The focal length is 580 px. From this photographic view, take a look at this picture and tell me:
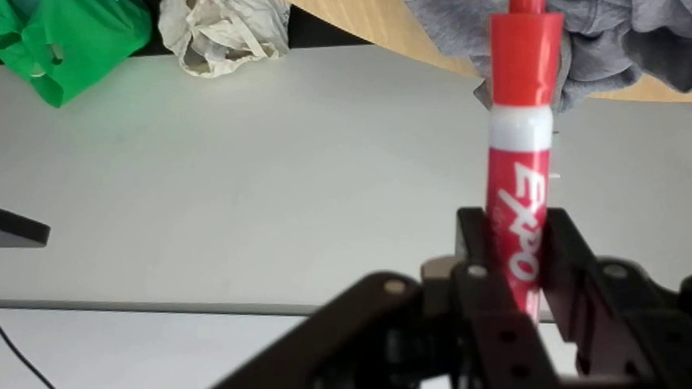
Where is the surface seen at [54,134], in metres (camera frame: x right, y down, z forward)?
(-0.845, -0.178, 1.789)

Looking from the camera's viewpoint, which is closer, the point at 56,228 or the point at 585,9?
the point at 585,9

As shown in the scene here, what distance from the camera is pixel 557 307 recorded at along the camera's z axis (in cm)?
13.9

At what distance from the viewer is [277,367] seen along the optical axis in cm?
9.8

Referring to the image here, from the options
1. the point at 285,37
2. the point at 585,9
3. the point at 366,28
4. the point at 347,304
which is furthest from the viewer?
the point at 285,37

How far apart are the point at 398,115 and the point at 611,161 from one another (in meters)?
0.55

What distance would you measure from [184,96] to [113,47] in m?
0.22

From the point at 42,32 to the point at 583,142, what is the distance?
1366mm

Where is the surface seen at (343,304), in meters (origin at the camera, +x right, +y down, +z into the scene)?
(0.000, 0.021, 0.115)

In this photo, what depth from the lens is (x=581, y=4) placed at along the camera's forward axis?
318 mm

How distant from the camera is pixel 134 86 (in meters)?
1.77

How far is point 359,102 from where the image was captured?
1.58 metres

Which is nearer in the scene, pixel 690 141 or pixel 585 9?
pixel 585 9

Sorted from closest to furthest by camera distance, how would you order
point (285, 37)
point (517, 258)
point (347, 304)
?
point (347, 304) → point (517, 258) → point (285, 37)

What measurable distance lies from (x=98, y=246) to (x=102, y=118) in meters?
0.39

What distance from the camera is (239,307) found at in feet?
4.85

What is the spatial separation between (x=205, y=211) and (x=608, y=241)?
102.1 centimetres

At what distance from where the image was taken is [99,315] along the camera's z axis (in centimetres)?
156.1

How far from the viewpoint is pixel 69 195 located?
5.585ft

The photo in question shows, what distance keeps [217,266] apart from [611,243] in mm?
973

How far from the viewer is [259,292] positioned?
4.842ft

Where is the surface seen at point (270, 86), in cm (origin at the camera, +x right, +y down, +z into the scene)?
(-21.1, -30.5, 166.0)
